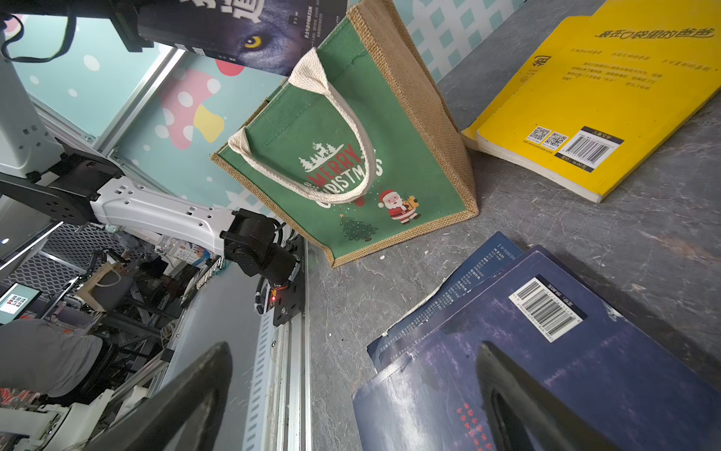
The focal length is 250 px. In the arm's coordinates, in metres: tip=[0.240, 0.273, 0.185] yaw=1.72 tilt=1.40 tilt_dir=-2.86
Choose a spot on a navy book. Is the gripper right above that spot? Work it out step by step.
Navy book: at (544, 334)
Going straight down, the gripper lands at: (483, 442)
Error right in the image ≈ 0.063 m
Error up in the image ≈ 0.047 m
Image right, in the arm's axes = (cos(yaw), sin(yaw)) = (cos(1.72), sin(1.72)) = (-0.149, 0.989)
Image up, in the arm's axes = (-sin(yaw), cos(yaw)) = (-0.989, -0.149)
Move = error right · image right + error up · image up = 0.063 · (-0.149, 0.989) + 0.047 · (-0.989, -0.149) = (-0.056, 0.055) m
Target = tip + move = (0.240, 0.273) + (-0.056, 0.055) = (0.184, 0.328) m
Distance to move = √((-0.056)² + 0.055²) = 0.078 m
Lined up (within 0.02 m)? 0.078 ≥ 0.02, so no
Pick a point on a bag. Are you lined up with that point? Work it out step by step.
Bag: at (316, 160)
Going straight down, the gripper lands at: (483, 442)
Error right in the image ≈ -0.061 m
Error up in the image ≈ 0.232 m
Image right, in the arm's axes = (cos(yaw), sin(yaw)) = (cos(1.72), sin(1.72)) = (-0.149, 0.989)
Image up, in the arm's axes = (-sin(yaw), cos(yaw)) = (-0.989, -0.149)
Move = error right · image right + error up · image up = -0.061 · (-0.149, 0.989) + 0.232 · (-0.989, -0.149) = (-0.220, -0.095) m
Target = tip + move = (0.240, 0.273) + (-0.220, -0.095) = (0.020, 0.178) m
Distance to move = √((-0.220)² + (-0.095)²) = 0.240 m
Lined up (within 0.02 m)? 0.240 ≥ 0.02, so no
